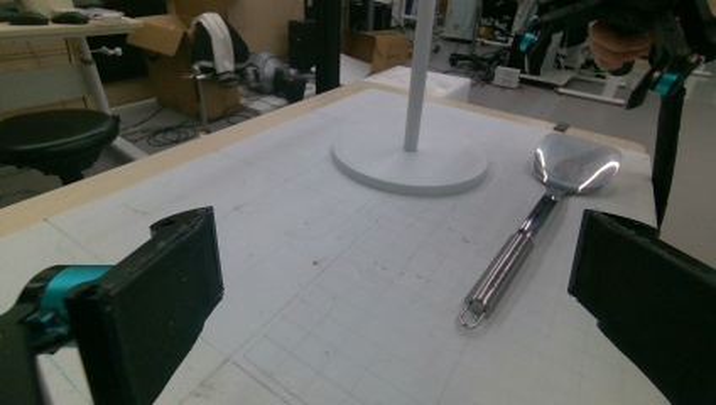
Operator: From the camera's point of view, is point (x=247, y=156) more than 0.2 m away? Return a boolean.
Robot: true
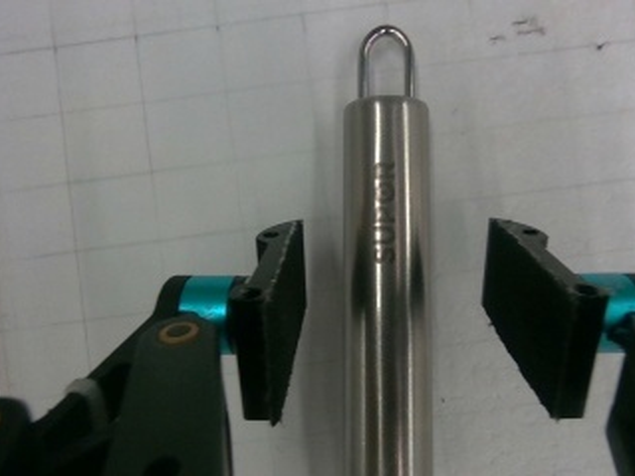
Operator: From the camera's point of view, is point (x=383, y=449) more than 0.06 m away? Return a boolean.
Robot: true
